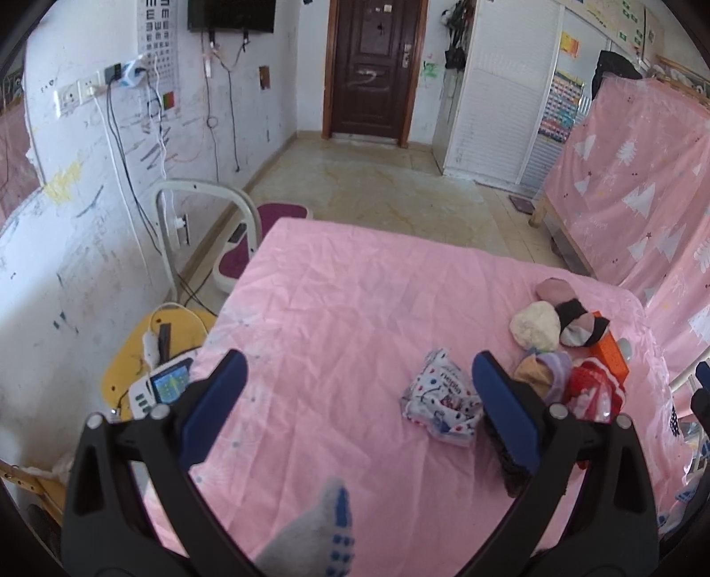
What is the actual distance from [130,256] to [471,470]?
1075 mm

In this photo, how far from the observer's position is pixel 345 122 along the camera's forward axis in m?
2.49

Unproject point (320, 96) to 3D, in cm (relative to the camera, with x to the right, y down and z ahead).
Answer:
(-38.2, -183.7, 227.8)

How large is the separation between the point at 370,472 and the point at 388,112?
9.547 ft

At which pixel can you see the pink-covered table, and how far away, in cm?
[355, 284], 24.6 cm

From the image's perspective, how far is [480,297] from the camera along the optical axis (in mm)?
251

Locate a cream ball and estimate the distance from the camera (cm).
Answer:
(535,329), 19.8 cm

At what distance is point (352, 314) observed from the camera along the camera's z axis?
224mm

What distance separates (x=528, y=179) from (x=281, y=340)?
2745 millimetres

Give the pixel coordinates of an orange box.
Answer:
(610, 353)

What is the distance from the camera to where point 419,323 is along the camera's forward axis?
0.22 meters

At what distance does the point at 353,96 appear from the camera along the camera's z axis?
2291mm

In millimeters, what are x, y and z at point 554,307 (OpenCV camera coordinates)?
(200, 28, 227)

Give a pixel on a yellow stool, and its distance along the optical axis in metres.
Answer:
(133, 355), 0.458 metres

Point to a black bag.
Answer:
(510,462)

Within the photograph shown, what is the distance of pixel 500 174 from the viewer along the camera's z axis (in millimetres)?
2141

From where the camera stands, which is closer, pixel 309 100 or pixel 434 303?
pixel 434 303

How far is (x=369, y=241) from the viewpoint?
0.948 feet

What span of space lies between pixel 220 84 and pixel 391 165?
1597 millimetres

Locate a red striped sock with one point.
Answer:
[595,391]

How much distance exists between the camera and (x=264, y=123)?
1.73 metres

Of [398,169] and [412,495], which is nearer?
[412,495]

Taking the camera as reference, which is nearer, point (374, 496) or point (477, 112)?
point (374, 496)
